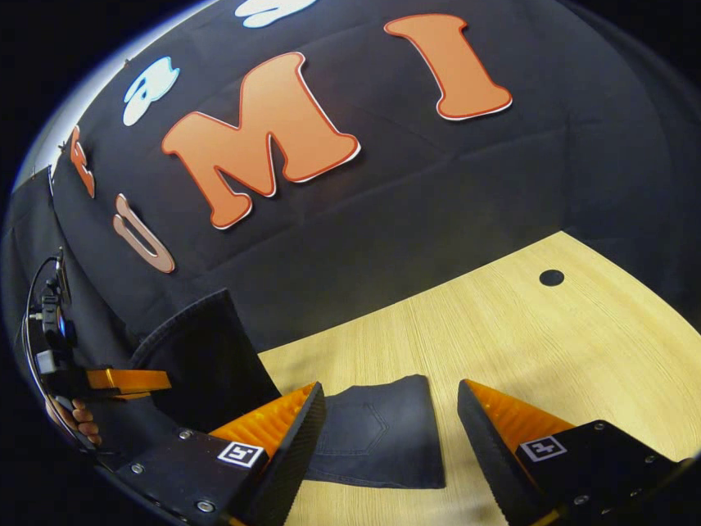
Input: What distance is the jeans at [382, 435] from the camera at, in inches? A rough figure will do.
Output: 12
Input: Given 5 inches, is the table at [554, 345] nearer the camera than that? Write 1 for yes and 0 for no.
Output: 0
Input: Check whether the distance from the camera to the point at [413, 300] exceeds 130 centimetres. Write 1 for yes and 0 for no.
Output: 0
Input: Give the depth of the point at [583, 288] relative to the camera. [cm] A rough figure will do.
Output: 35
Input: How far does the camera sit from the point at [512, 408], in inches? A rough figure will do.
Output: 3
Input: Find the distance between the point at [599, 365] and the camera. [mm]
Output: 224
